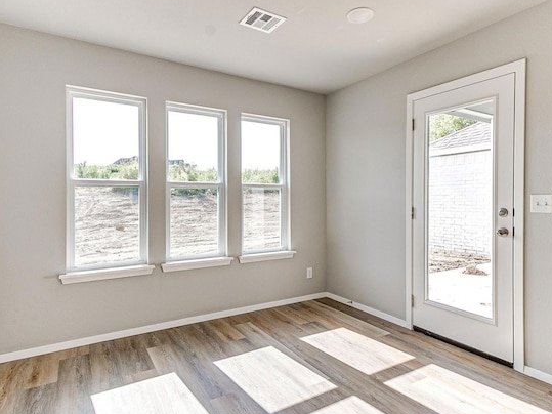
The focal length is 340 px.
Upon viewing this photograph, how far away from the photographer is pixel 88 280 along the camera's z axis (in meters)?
2.96

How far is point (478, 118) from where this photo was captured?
2.58 metres

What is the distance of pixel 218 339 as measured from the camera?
9.96 feet

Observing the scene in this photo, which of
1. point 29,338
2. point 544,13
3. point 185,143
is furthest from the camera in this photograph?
point 185,143

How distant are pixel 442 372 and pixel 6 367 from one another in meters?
3.17

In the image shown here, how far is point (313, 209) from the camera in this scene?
4.26 meters

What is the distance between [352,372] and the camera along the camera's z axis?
2397 mm

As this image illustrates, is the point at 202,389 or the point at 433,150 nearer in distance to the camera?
the point at 202,389

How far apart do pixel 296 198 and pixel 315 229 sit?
49 centimetres

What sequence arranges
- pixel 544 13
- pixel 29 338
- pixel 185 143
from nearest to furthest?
pixel 544 13
pixel 29 338
pixel 185 143

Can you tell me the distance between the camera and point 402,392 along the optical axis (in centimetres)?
213

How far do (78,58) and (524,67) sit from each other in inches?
136

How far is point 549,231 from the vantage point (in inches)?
85.8

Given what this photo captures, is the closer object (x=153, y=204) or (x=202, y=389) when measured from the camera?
(x=202, y=389)

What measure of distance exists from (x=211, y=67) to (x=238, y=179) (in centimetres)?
117

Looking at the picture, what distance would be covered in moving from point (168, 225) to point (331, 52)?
2.24 meters

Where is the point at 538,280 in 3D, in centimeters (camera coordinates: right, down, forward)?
(182, 51, 225)

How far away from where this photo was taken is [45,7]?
242 centimetres

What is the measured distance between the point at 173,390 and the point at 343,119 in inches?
126

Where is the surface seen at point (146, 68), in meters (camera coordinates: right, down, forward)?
(-1.19, -1.29, 3.20)

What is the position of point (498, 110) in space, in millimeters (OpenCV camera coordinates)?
(1667, -727, 2441)

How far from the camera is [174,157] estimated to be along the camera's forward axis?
3408mm

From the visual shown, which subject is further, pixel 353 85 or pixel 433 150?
pixel 353 85
